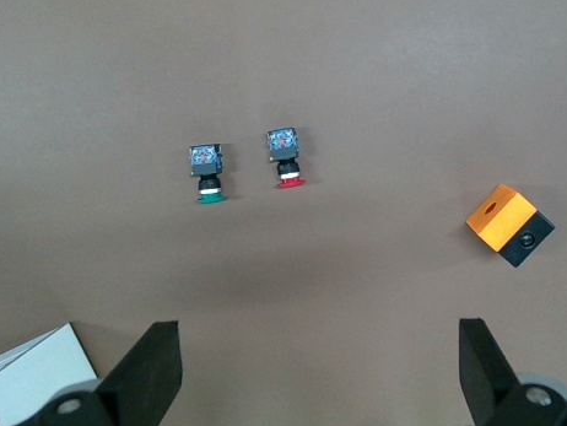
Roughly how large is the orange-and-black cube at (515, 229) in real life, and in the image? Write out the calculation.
Real size ≈ 8.7 cm
Edge pixels: (484, 200), (534, 248)
Size in pixels = sqrt((534 - 484)^2 + (248 - 200)^2) = 69 px
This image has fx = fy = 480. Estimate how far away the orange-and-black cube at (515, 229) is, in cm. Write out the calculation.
Depth = focal length * real size / size in pixels = 480 * 8.7 / 69 = 60.5 cm
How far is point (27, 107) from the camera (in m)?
0.659
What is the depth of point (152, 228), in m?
0.671
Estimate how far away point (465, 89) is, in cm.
63.9
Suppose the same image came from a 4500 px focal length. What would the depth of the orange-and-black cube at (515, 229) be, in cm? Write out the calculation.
Depth = focal length * real size / size in pixels = 4500 * 8.7 / 69 = 567.4 cm
